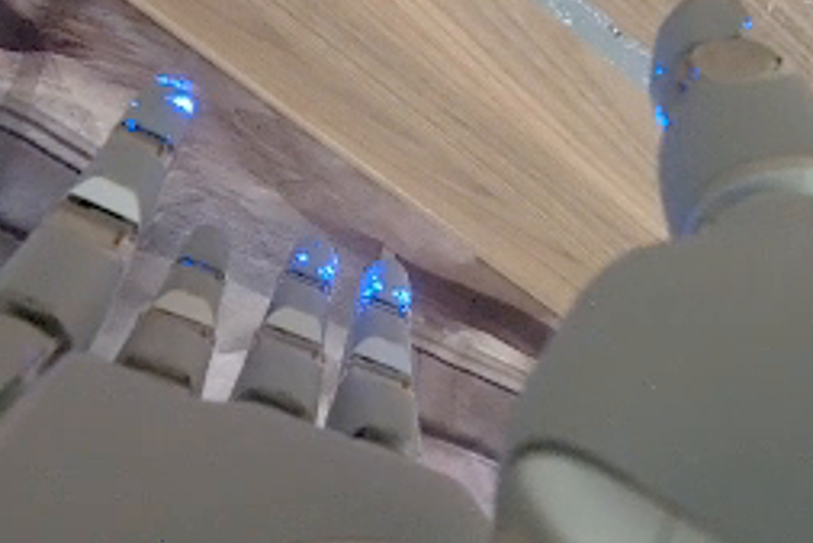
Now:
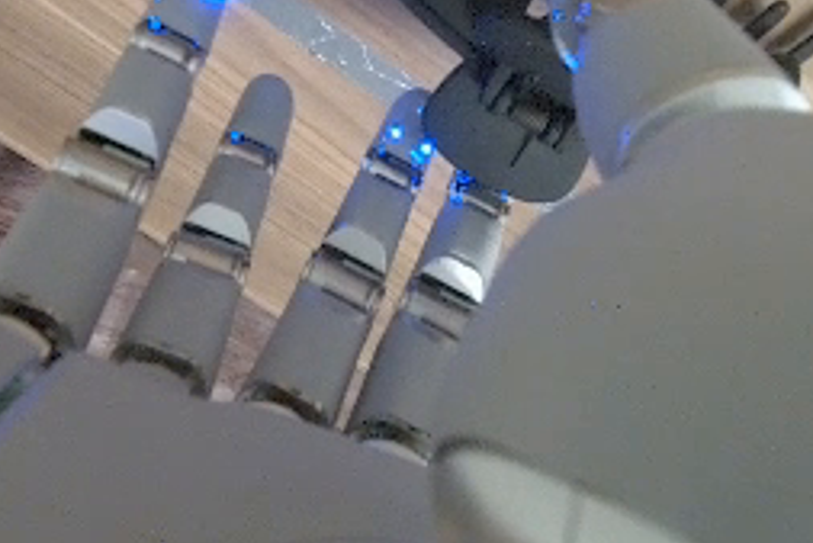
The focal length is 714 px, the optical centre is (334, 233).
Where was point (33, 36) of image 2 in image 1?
out of view
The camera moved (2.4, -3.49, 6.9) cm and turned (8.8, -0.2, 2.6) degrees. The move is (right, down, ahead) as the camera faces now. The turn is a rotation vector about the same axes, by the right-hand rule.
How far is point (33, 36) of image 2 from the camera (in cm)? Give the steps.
Same point in image 1: out of view, so can't triangulate
Depth: about 32.4 cm
